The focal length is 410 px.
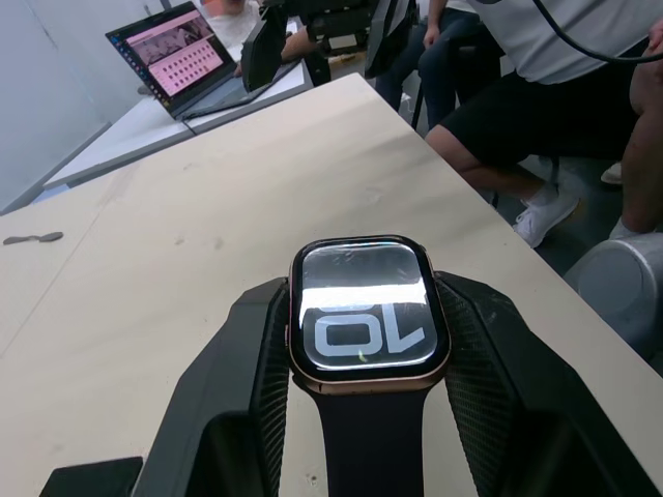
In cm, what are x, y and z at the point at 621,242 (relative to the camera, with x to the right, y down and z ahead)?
(29.9, -0.7, 41.8)

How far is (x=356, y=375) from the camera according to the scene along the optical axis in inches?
3.18

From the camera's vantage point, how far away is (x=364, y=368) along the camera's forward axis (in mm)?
81

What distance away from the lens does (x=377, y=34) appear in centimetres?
22.7

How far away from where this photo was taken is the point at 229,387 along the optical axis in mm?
62

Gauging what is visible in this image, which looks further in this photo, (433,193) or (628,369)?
(433,193)

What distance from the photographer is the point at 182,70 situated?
130.6 centimetres

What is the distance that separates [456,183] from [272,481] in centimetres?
37.1

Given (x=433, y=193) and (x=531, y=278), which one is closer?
(x=531, y=278)

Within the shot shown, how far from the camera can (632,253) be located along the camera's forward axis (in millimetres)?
397

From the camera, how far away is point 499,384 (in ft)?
0.206

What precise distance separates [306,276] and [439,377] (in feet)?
0.126

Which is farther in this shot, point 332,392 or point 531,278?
point 531,278

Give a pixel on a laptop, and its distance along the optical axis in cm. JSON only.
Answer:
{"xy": [182, 58], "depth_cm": 130.5}

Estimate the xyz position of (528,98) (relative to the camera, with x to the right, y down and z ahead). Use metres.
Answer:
(0.466, -0.356, 0.957)

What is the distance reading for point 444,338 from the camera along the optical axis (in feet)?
0.277

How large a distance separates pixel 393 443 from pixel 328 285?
3.7cm

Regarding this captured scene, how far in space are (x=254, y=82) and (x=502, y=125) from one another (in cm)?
87.1
